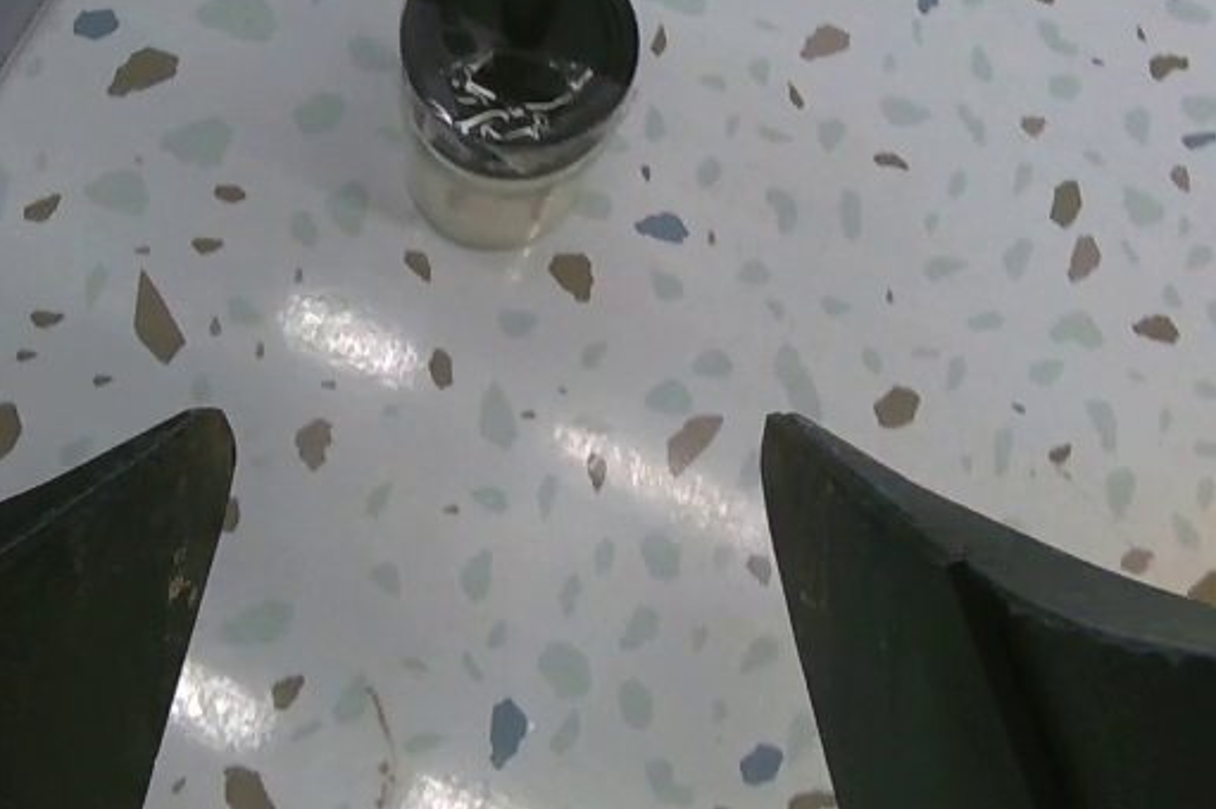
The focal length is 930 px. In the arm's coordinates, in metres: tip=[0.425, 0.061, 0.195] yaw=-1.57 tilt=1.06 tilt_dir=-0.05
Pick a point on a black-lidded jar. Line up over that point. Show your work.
Black-lidded jar: pixel (517, 32)
Spot straight below the gripper: (461, 462)
Gap right in the image ≈ 0.008 m
Gap up in the image ≈ 0.101 m
Image right, in the arm's axes = (cos(yaw), sin(yaw)) = (cos(-1.57), sin(-1.57)) = (0.001, -1.000)
Image up, in the arm's axes = (-sin(yaw), cos(yaw)) = (1.000, 0.001)
Move = gap right * image right + gap up * image up = 0.008 * (0.001, -1.000) + 0.101 * (1.000, 0.001) = (0.101, -0.008) m
Target = tip + move = (0.425, 0.061) + (0.101, -0.008) = (0.526, 0.053) m
Length of the move = sqrt(0.101^2 + (-0.008)^2) = 0.101 m
Lined up before the move (within 0.02 m)? 0.101 >= 0.02, so no
